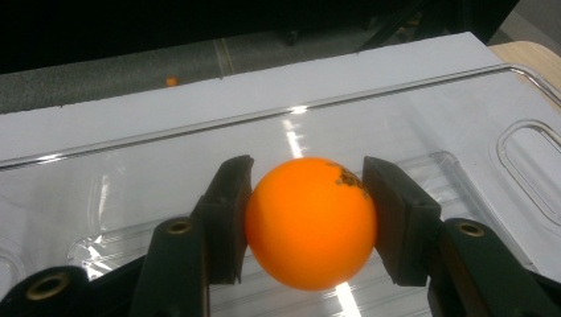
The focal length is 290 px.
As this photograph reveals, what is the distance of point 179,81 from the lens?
1.158 m

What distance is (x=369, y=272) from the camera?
15.6 centimetres

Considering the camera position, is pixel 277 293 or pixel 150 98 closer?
pixel 277 293

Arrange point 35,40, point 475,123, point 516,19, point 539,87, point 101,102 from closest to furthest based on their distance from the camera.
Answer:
point 539,87, point 475,123, point 101,102, point 35,40, point 516,19

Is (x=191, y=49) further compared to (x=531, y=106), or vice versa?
(x=191, y=49)

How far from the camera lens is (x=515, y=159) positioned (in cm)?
19.7

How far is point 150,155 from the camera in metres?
0.195

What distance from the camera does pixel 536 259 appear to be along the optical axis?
6.39 inches

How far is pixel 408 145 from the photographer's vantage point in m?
0.202

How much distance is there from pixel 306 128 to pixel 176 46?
1242mm

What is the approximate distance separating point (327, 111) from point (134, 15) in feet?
3.483

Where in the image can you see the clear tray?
(409,112)

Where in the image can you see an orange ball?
[311,221]

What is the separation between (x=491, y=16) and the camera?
103.7 centimetres

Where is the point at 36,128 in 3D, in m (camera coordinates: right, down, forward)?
(-0.177, -0.021, 0.207)

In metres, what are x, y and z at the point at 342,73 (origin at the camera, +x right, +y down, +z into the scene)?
(0.053, -0.073, 0.248)

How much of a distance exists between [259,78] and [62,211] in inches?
6.56

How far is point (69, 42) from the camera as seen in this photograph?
1026 mm

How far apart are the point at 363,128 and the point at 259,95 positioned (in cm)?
8.5
